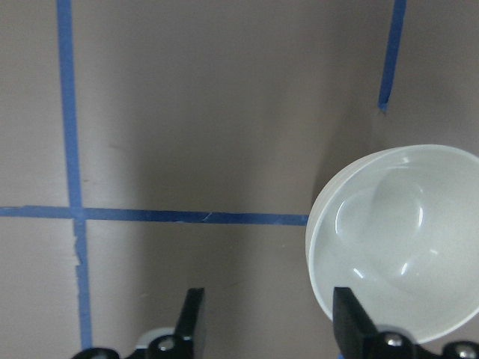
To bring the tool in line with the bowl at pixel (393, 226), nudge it right.
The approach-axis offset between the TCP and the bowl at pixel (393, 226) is 14.7 cm.
